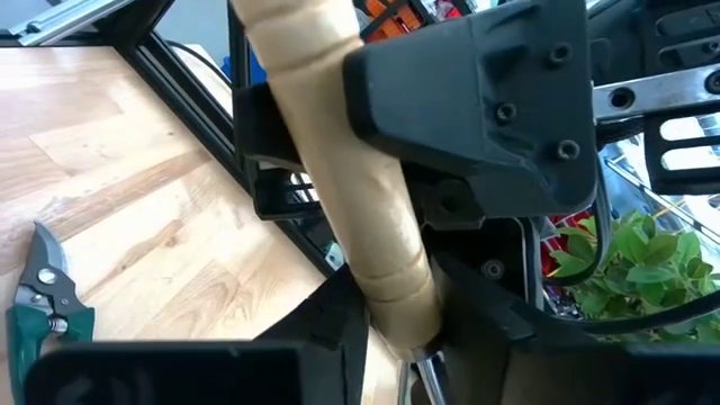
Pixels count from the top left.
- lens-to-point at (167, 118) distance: 47 cm
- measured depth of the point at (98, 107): 39 cm
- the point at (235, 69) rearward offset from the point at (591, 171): 35 cm
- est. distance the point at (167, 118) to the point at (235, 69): 11 cm
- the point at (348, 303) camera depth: 7 cm
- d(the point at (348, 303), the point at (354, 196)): 2 cm
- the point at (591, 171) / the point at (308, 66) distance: 8 cm
